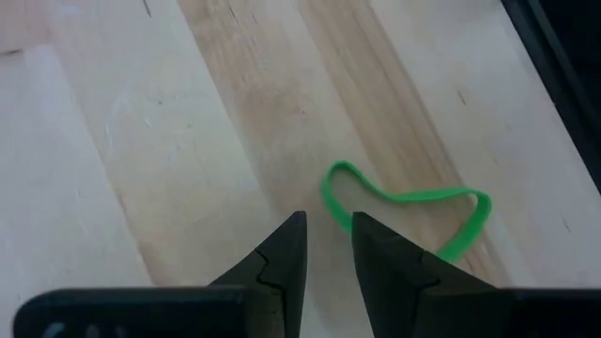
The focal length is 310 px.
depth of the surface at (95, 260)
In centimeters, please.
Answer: About 9.9 cm.
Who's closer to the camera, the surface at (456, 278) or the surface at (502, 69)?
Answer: Closer: the surface at (456, 278)
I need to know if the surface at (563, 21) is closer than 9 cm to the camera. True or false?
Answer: false
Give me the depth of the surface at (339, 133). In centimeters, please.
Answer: Estimated at 12.0 cm.
